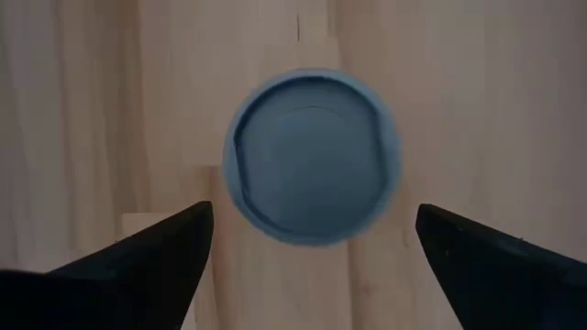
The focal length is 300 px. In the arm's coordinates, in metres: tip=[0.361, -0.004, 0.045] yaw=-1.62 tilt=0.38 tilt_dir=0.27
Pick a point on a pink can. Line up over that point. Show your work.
Pink can: pixel (313, 157)
Spot straight below the gripper: (323, 217)
Error right in the picture ≈ -0.003 m
Error up in the picture ≈ 0.023 m
Picture right, in the arm's axes = (cos(yaw), sin(yaw)) = (cos(-1.62), sin(-1.62)) = (-0.049, -0.999)
Picture up, in the arm's axes = (-sin(yaw), cos(yaw)) = (0.999, -0.049)
Move = error right · picture right + error up · picture up = -0.003 · (-0.049, -0.999) + 0.023 · (0.999, -0.049) = (0.023, 0.002) m
New position = tip + move = (0.361, -0.004) + (0.023, 0.002) = (0.384, -0.002) m
Distance to move = √(0.023² + 0.002²) = 0.023 m
Lined up before moving (within 0.02 m)? 0.023 ≥ 0.02, so no
